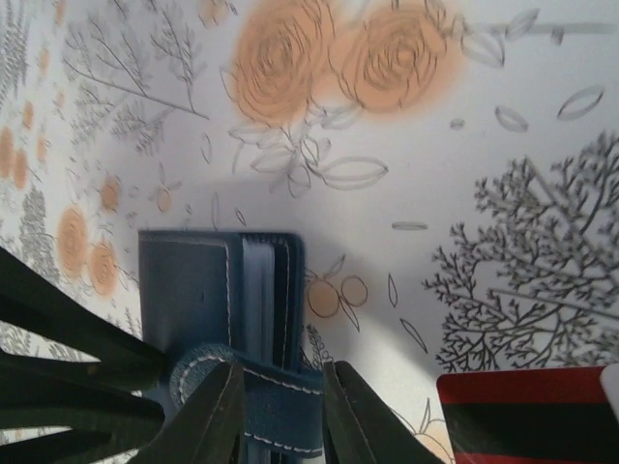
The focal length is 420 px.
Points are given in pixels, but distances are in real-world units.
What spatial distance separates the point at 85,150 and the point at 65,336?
0.127 metres

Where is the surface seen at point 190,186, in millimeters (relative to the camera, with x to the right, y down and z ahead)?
(-47, -18, 161)

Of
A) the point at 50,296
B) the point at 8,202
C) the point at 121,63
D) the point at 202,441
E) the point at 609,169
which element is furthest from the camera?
the point at 8,202

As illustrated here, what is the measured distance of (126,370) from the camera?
145 millimetres

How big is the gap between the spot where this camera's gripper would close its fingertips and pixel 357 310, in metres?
0.030

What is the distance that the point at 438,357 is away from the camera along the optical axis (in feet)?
0.329

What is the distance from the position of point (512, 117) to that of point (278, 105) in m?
0.069

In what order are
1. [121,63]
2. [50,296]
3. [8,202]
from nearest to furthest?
[50,296] → [121,63] → [8,202]

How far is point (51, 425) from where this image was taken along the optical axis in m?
0.109

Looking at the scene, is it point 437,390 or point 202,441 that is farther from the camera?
point 437,390

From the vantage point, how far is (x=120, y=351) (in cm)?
13.9

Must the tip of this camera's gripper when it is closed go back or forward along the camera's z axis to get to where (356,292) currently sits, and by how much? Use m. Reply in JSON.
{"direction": "forward", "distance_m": 0.020}

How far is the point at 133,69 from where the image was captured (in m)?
0.188

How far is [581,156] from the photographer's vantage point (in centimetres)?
8.4

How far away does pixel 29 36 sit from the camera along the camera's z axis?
277mm

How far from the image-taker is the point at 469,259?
0.316 feet

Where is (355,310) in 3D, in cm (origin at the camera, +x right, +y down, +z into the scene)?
(1.2, 2.2, 11.5)

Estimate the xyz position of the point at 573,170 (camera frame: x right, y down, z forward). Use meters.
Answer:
(0.052, -0.012, 0.085)

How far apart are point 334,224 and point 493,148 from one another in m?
0.045

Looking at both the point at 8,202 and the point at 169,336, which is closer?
the point at 169,336

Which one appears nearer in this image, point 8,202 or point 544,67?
point 544,67

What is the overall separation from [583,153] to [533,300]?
3.1 centimetres

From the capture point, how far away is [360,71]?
4.50 inches

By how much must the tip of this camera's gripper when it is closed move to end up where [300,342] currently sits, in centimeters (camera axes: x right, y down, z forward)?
(0.2, -0.3, 2.5)

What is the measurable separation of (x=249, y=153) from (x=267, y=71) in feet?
0.090

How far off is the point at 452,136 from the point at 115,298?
6.73 inches

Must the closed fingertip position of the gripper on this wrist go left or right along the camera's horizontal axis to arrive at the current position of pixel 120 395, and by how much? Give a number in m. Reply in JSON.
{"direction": "left", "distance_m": 0.053}
